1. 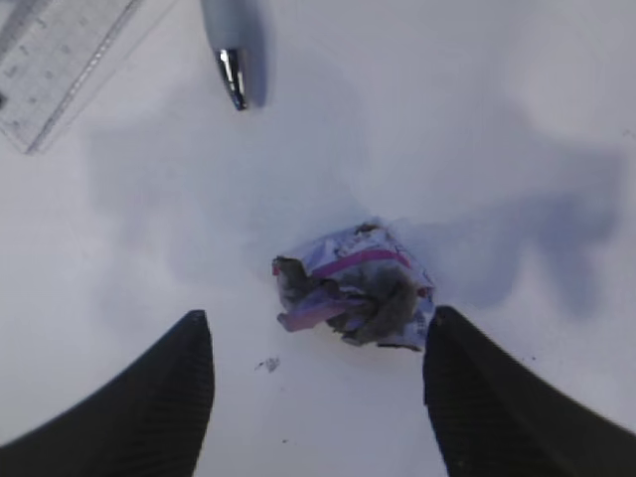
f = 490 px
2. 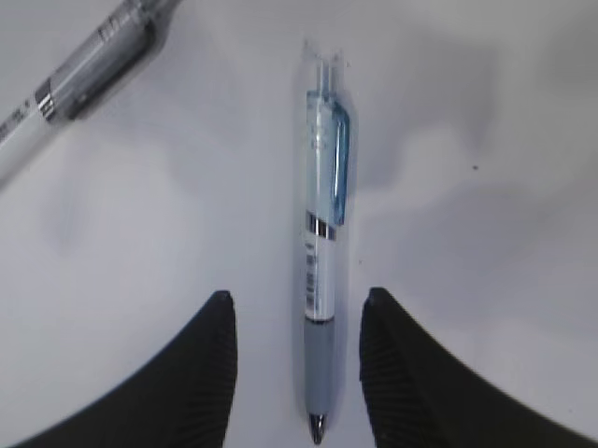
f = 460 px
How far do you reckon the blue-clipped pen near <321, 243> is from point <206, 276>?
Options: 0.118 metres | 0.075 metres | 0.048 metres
0.048 metres
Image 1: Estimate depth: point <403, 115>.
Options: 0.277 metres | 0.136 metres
0.136 metres
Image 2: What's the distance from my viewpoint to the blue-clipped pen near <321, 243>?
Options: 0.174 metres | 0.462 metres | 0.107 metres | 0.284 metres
0.174 metres
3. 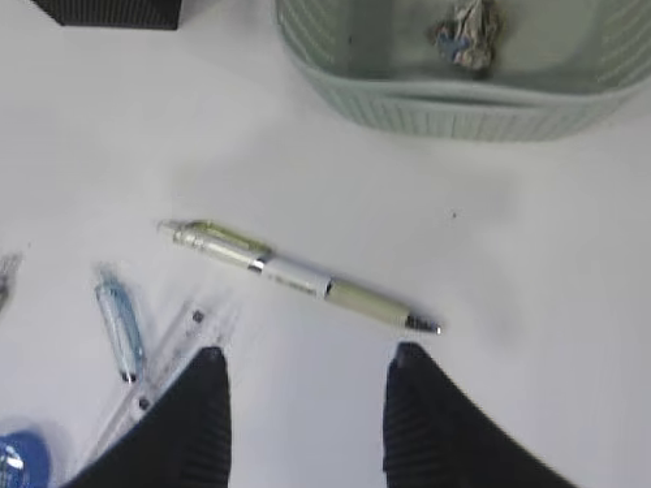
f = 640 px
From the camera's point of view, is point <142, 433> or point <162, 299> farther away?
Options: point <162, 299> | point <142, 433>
point <162, 299>
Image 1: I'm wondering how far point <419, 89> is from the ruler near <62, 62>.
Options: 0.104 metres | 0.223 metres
0.104 metres
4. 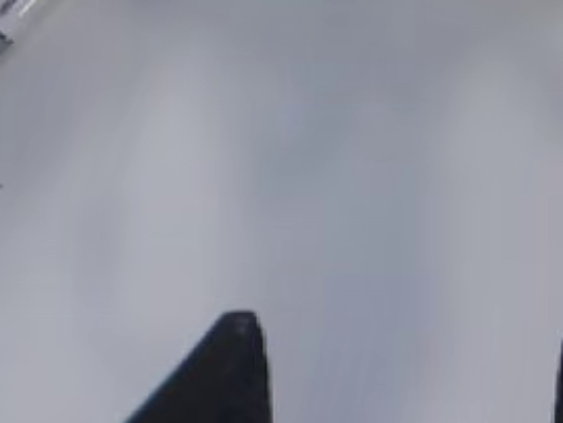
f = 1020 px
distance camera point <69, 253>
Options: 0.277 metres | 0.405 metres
0.405 metres
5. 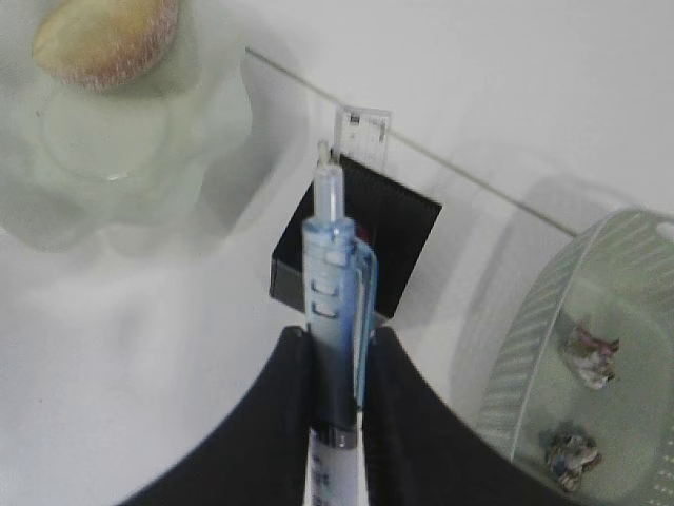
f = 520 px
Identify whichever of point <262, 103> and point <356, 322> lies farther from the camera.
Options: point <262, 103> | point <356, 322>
point <262, 103>
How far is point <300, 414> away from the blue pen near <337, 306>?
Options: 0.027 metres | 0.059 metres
0.027 metres
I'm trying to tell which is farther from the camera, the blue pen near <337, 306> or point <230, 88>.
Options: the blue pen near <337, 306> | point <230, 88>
point <230, 88>
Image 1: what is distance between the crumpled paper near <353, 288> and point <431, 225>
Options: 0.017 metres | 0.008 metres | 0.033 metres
0.033 metres
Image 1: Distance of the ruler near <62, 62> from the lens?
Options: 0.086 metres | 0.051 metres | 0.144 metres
0.144 metres
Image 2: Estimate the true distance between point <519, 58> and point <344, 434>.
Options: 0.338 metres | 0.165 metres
0.165 metres
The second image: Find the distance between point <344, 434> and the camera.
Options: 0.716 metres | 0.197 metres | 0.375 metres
0.197 metres
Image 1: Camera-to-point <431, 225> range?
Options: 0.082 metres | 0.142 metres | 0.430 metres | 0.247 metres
0.142 metres
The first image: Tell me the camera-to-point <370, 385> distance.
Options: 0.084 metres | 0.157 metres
0.157 metres
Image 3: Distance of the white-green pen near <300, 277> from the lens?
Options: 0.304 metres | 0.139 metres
0.304 metres
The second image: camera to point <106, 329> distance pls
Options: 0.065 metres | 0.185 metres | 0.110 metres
0.185 metres
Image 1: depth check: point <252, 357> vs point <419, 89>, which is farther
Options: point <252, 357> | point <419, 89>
point <252, 357>
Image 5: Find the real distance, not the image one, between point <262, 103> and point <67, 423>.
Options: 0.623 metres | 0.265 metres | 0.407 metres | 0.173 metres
0.265 metres
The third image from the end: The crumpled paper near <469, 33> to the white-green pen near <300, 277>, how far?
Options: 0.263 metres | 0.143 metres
0.143 metres
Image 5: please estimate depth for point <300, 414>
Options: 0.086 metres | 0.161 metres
0.086 metres
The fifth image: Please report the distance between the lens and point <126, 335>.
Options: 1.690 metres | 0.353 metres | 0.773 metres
0.353 metres
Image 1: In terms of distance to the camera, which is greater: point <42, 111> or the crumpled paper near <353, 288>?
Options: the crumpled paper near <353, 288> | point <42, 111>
point <42, 111>
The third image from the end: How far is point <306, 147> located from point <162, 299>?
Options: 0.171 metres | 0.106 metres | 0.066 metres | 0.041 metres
0.106 metres
